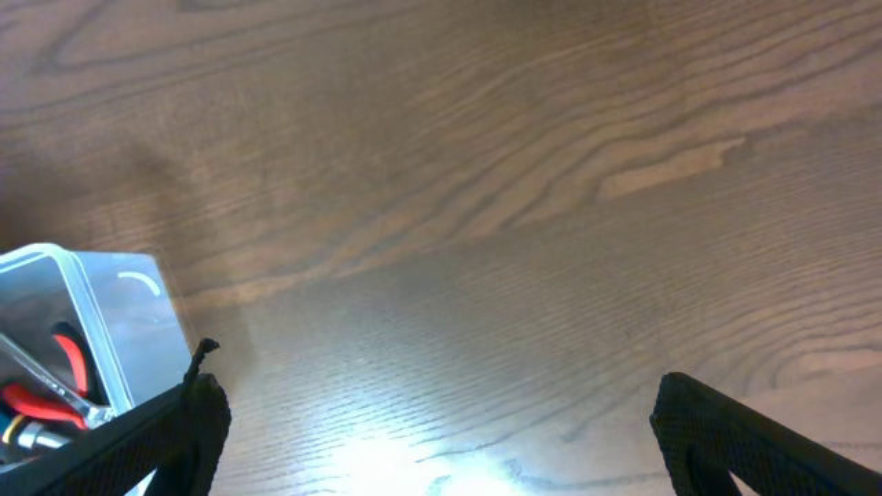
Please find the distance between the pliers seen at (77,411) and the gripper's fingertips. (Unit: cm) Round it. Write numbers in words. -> Forty-two centimetres
